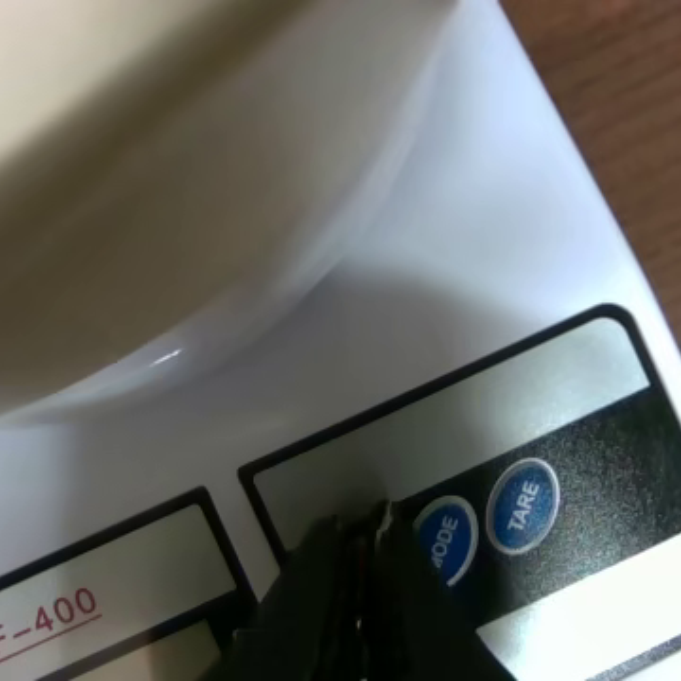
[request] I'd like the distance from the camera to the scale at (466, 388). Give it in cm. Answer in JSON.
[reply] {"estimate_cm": 9.7}
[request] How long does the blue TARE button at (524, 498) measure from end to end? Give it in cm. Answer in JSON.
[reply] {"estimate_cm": 1.5}
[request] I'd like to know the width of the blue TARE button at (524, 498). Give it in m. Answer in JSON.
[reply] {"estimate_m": 0.011}
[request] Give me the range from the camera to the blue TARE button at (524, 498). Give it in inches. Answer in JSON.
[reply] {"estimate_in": 3.8}
